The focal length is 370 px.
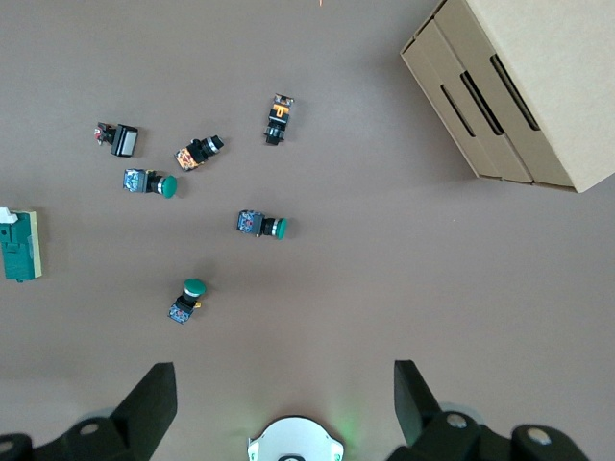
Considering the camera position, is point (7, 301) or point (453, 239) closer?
point (453, 239)

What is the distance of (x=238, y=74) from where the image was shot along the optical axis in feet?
1.960

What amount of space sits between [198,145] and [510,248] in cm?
56.0

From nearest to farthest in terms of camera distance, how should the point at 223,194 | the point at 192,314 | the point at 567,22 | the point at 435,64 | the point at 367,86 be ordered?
the point at 567,22
the point at 435,64
the point at 367,86
the point at 223,194
the point at 192,314

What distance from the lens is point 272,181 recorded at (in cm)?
63.3

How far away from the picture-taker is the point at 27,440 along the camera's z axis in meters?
0.099

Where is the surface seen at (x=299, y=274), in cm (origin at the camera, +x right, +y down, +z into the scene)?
(-1.9, 7.5, 66.6)

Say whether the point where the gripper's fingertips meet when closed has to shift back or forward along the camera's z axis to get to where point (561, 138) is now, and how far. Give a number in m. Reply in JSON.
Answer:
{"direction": "forward", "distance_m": 0.203}

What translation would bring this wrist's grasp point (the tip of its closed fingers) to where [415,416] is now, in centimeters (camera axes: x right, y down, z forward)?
(4.4, -0.1, -4.7)

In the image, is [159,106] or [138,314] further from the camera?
[138,314]

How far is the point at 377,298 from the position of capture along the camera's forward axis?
673 millimetres

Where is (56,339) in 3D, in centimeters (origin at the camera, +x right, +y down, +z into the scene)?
(-48.4, 20.6, 70.4)

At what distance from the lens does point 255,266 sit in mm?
665

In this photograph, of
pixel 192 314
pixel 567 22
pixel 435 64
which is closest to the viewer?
pixel 567 22

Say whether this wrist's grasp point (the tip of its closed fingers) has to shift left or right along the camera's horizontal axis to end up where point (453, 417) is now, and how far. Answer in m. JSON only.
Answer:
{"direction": "right", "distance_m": 0.051}

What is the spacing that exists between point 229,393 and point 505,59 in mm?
696

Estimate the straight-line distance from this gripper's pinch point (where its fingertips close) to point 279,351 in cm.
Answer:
56.3

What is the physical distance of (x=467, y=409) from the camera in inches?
28.23

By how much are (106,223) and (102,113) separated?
7.34 inches

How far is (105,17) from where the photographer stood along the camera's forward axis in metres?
0.584

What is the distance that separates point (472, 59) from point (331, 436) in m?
0.697

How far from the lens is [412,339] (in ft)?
2.259

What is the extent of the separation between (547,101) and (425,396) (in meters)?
0.359

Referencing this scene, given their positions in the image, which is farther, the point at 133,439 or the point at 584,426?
the point at 584,426

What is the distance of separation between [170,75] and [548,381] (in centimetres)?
87.4

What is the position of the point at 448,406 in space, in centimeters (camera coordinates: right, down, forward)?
(26.9, 33.9, 71.7)

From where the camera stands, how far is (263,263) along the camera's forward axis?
0.664 m
